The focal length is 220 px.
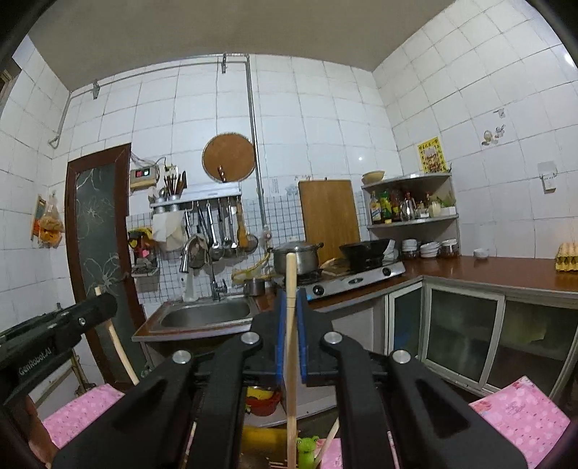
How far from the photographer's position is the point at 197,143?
135.6cm

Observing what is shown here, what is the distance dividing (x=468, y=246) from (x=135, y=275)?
2266 mm

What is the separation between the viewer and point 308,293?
1.003 meters

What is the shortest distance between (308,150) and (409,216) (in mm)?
890

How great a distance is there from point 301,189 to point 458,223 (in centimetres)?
125.5

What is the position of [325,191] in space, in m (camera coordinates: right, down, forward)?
(0.261, -0.337, 1.593)

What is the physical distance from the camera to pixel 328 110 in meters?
1.659

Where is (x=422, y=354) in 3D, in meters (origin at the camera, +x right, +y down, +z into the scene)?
(0.867, 0.767, 1.118)

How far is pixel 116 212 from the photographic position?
1.191m

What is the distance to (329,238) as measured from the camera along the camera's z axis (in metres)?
1.582

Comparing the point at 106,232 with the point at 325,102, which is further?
the point at 325,102

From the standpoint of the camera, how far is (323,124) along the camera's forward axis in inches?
64.45

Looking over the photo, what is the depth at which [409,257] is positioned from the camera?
63.15 inches

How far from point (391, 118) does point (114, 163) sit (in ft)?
8.089

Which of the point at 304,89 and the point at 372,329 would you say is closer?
the point at 372,329

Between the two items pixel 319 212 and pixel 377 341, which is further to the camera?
pixel 319 212

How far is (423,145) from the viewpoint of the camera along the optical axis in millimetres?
1548
